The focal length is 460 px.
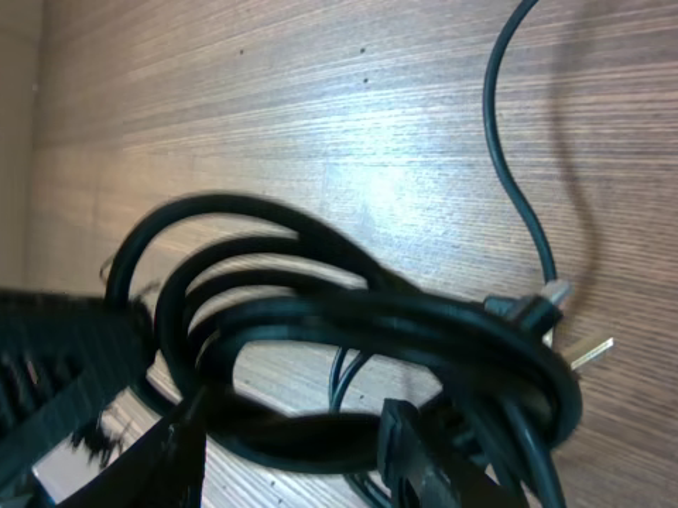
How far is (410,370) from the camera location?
0.282 m

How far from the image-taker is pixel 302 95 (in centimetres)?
33.8

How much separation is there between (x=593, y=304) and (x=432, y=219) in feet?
0.304

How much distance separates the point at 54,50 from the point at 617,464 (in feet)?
2.636

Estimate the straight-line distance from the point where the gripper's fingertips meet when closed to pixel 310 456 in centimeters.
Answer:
2.0

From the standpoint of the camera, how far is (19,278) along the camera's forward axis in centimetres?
70.7

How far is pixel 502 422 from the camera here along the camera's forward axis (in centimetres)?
11.0

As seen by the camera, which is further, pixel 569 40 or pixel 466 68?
pixel 466 68

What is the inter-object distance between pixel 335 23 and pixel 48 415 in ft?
1.002

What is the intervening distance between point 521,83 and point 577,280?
4.09 inches

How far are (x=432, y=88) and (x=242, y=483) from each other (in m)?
0.335

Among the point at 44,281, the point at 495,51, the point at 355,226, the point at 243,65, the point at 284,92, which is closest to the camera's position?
the point at 495,51

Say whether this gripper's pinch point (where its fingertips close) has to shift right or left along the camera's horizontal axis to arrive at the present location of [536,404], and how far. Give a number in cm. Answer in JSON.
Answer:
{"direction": "right", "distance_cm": 5.2}

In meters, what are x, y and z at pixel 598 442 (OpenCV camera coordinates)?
(0.120, 0.088, 0.223)

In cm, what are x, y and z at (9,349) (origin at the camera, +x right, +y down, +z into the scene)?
(-7.1, 2.1, 9.2)

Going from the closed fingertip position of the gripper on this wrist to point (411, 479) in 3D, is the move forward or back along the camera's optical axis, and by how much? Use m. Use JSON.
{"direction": "back", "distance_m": 0.018}

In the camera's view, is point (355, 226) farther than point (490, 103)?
Yes

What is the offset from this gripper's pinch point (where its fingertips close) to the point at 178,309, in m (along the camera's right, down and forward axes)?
(-0.030, -0.021, 0.013)

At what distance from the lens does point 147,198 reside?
471mm

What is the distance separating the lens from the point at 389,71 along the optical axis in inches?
11.55

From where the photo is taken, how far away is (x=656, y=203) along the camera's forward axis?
0.211m

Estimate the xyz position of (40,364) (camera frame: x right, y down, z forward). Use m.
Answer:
(-0.066, 0.024, 0.095)

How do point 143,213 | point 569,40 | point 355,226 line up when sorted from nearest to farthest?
point 569,40 → point 355,226 → point 143,213

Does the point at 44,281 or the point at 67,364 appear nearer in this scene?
the point at 67,364

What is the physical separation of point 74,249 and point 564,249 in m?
0.585

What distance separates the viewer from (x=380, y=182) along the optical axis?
0.297m

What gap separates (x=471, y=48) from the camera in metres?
0.262
